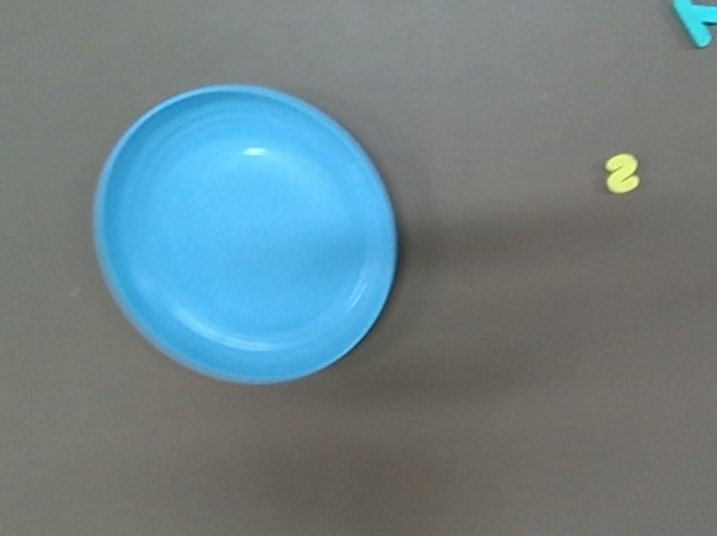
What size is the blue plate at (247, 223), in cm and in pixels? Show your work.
Physical size ≈ 19.8 cm
Edge pixels: (95, 234), (395, 234)
Size in the image = 395 - 95 = 300 px
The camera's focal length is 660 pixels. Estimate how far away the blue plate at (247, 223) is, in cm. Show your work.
Distance = focal length * physical size / size in the image = 660 * 19.8 / 300 = 43.6 cm
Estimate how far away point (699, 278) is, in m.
0.460
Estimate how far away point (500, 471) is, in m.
0.517
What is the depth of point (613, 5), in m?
0.400
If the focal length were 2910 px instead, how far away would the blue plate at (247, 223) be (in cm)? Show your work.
Distance = focal length * physical size / size in the image = 2910 * 19.8 / 300 = 192.1 cm
